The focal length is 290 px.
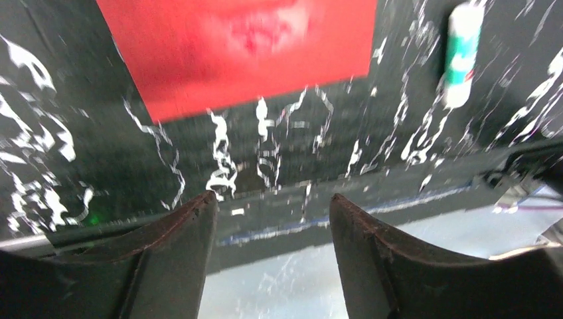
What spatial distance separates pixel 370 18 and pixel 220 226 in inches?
9.04

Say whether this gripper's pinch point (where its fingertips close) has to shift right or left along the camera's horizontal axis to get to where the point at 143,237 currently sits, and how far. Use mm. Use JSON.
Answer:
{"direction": "left", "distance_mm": 37}

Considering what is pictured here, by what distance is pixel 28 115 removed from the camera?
6.80 inches

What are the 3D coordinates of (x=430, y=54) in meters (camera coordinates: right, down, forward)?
(0.126, -0.088, 0.232)

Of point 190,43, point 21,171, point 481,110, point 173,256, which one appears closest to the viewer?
point 173,256

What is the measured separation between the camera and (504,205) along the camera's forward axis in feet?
1.58

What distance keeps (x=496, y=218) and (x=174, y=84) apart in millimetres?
586

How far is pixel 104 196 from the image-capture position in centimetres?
22.9

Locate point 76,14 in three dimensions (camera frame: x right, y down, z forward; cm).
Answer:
(-10.4, -7.7, 14.8)

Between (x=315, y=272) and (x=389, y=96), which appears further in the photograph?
(x=315, y=272)

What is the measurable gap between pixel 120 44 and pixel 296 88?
117 mm

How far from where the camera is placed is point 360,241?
9.7 centimetres

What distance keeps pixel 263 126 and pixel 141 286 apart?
0.569 ft

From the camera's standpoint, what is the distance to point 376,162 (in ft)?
1.00

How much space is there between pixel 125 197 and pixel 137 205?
1.3 cm

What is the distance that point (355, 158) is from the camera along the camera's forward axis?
0.29 metres

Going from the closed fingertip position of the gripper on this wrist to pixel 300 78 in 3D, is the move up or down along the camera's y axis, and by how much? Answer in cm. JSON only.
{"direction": "up", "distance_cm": 7.9}

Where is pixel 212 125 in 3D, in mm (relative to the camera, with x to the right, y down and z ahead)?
(-48, -28, 216)

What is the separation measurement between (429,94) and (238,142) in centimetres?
17.9

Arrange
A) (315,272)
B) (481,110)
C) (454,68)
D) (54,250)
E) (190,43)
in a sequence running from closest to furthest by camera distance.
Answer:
(190,43) → (454,68) → (54,250) → (481,110) → (315,272)

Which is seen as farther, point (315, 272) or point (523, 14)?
point (315, 272)

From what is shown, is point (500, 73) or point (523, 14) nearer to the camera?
point (523, 14)

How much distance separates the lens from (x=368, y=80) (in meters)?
0.23

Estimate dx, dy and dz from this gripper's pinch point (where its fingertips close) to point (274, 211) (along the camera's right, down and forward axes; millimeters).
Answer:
(0, 34, 158)

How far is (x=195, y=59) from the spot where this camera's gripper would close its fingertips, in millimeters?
100

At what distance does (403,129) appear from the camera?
283mm

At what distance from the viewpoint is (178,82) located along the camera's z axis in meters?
0.19
